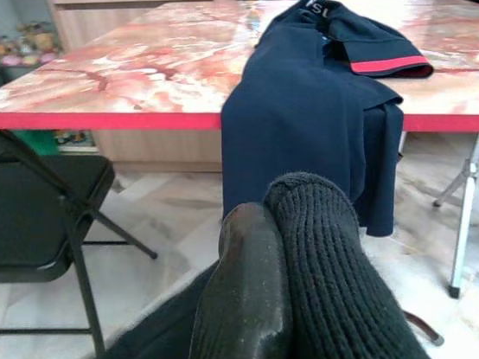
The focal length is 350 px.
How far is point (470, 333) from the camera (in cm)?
92.8
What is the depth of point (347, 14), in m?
0.456
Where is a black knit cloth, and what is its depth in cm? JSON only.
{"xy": [350, 304], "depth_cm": 5.6}
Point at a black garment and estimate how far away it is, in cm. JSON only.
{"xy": [302, 112], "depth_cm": 31.8}
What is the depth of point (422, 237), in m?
1.232
